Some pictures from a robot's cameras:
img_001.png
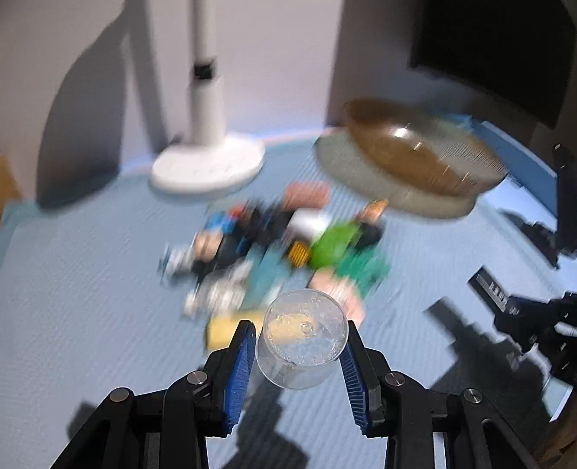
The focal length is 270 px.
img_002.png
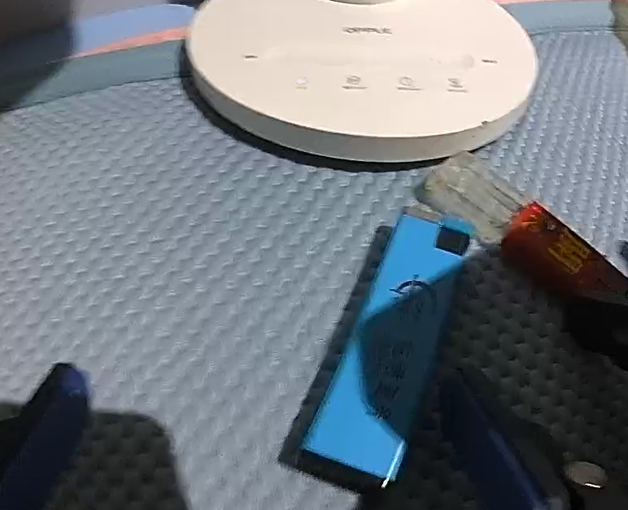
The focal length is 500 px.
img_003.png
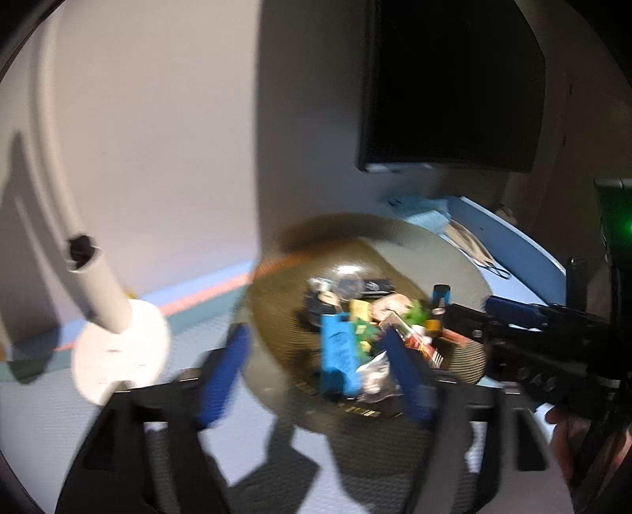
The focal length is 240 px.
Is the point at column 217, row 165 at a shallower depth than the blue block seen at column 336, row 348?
No.

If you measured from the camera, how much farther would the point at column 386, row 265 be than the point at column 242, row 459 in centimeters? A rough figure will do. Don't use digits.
Nineteen centimetres.

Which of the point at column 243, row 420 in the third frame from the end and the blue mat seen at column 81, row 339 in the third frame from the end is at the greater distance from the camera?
The blue mat seen at column 81, row 339 in the third frame from the end.

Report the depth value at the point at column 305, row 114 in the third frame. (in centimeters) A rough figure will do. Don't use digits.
Twenty-eight centimetres.

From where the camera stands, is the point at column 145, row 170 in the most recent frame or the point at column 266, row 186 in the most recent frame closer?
The point at column 145, row 170 in the most recent frame.

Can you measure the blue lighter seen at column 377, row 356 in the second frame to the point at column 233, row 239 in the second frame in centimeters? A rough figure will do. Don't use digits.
Six centimetres.

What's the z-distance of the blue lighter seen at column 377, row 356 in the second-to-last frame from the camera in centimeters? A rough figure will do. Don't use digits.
Twelve centimetres.

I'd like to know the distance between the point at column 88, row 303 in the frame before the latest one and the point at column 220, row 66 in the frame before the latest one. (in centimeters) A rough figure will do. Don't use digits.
Ten centimetres.

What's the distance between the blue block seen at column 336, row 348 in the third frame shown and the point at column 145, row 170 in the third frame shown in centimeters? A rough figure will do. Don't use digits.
Twenty-seven centimetres.

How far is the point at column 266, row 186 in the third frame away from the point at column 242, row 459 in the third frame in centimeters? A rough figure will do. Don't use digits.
Thirty-two centimetres.

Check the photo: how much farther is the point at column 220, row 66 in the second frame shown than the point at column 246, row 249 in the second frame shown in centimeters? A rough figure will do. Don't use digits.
Three centimetres.

